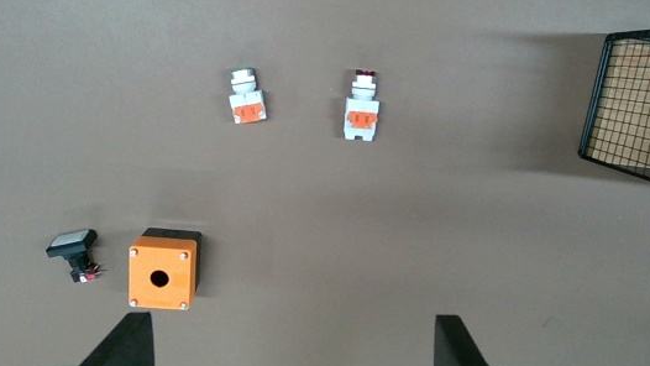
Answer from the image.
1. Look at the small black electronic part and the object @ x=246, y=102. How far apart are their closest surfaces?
Roughly 233 mm.
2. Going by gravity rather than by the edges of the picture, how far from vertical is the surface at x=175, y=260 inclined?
Roughly 89 deg.
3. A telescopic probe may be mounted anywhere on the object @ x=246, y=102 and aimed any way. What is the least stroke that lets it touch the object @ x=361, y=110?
Roughly 92 mm.
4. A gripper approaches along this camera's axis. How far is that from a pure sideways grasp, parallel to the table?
Roughly 75 deg.
